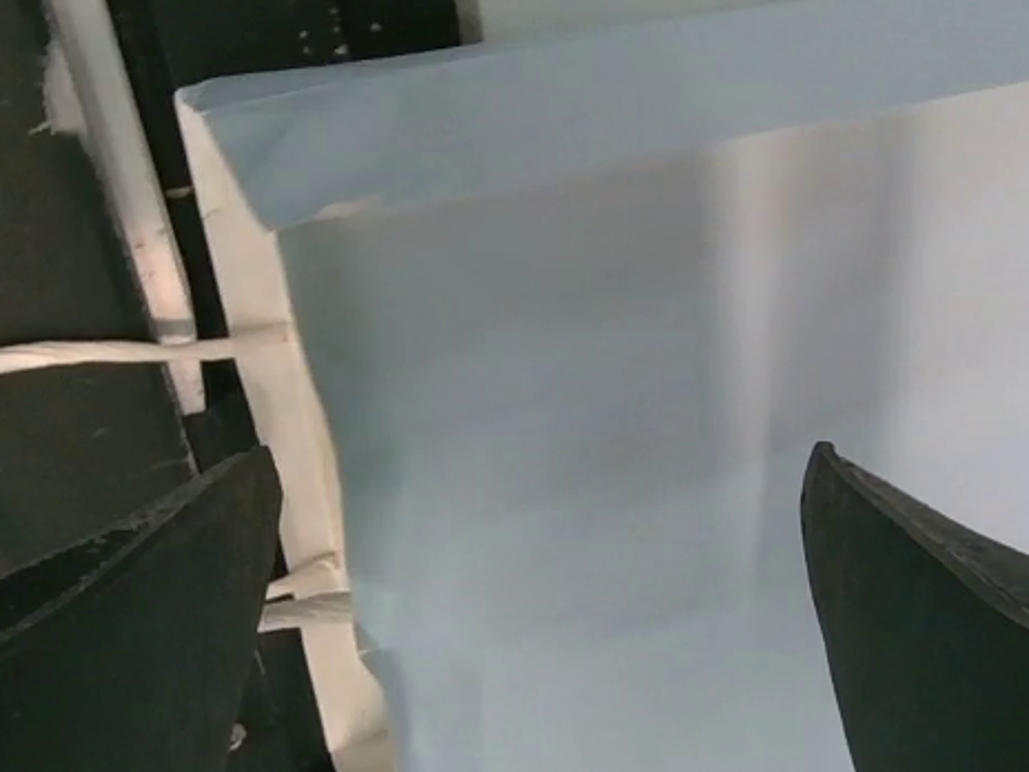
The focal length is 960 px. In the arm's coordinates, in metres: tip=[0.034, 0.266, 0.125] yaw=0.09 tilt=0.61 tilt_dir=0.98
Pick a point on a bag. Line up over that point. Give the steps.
Bag: at (941, 222)
Where the gripper would land: (514, 447)
Offset right in the image ≈ 0.084 m
Offset up in the image ≈ 0.029 m
Image right, in the arm's axes = (cos(yaw), sin(yaw)) = (cos(0.09), sin(0.09)) = (0.996, 0.090)
Image up, in the arm's axes = (-sin(yaw), cos(yaw)) = (-0.090, 0.996)
Move = offset right · image right + offset up · image up = 0.084 · (0.996, 0.090) + 0.029 · (-0.090, 0.996) = (0.081, 0.036) m
New position = tip + move = (0.034, 0.266) + (0.081, 0.036) = (0.115, 0.302) m
Length of the move = √(0.081² + 0.036²) = 0.089 m
Lined up before moving (within 0.02 m)? 0.089 ≥ 0.02, so no
